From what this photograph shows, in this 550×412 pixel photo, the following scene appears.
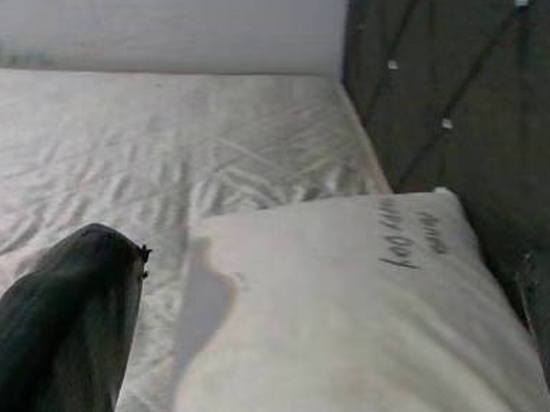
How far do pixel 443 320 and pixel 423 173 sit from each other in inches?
15.68

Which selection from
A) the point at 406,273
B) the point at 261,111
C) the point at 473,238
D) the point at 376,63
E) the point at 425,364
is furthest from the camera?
the point at 261,111

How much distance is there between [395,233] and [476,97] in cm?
19.7

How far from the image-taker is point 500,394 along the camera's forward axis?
14.85 inches

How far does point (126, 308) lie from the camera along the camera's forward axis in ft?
0.305

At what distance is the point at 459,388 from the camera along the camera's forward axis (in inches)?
14.90

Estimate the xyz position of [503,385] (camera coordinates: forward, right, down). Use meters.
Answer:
(0.386, 0.155, 0.122)

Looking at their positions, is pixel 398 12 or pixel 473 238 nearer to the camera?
pixel 473 238

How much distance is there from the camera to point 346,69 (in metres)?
1.301

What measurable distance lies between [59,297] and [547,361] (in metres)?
0.075

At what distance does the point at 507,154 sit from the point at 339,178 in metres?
0.431

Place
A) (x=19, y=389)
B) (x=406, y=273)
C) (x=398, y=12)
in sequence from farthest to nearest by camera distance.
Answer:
1. (x=398, y=12)
2. (x=406, y=273)
3. (x=19, y=389)

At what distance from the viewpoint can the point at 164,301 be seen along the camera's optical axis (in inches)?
27.86

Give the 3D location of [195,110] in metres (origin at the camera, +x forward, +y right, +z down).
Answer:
(1.200, -0.161, -0.193)

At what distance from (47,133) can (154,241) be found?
41.7cm

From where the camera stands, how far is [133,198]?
2.976 feet

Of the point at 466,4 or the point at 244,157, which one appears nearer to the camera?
the point at 466,4

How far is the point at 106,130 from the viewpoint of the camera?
1.108 metres

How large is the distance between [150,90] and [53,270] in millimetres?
1264

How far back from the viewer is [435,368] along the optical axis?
1.285 feet

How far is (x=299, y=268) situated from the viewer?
1.656 ft

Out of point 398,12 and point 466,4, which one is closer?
point 466,4

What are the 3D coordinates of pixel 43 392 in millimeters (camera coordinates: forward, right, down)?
(64, -26, 21)
